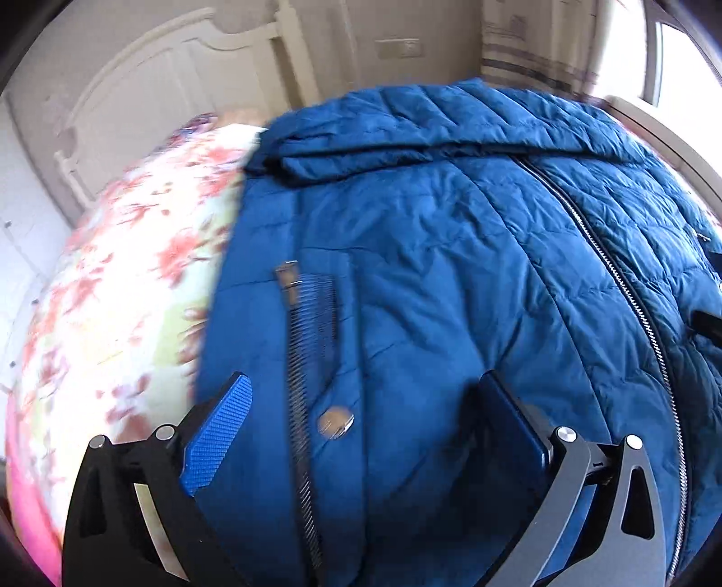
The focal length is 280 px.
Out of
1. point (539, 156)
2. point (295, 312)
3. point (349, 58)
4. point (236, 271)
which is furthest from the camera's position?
point (349, 58)

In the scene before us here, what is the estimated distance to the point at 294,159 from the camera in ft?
0.683

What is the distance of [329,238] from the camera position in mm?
170

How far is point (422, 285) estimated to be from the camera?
134 millimetres

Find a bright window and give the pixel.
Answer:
[682, 59]

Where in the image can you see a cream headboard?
(149, 104)

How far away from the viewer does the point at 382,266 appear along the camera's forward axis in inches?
5.79

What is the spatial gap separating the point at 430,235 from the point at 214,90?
118.4cm

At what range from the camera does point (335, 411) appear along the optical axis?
0.364 ft

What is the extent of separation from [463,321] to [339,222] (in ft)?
0.338

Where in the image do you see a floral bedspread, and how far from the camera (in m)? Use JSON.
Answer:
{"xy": [127, 289], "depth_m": 0.199}

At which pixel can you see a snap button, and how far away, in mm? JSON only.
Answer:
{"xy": [335, 422], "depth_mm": 108}

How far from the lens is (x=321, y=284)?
0.151m

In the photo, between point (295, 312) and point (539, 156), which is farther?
point (539, 156)

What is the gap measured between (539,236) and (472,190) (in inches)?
2.28

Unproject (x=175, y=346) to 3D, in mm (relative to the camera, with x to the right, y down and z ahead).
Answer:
(-136, 35, 168)

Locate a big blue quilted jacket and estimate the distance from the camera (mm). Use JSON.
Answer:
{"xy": [451, 253], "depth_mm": 140}

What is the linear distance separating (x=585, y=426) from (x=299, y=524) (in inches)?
4.90

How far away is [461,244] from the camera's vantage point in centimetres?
14.1

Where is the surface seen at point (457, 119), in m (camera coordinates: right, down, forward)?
(0.084, -0.158, 0.200)

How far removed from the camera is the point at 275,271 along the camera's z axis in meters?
0.164

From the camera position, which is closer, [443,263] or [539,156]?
[443,263]
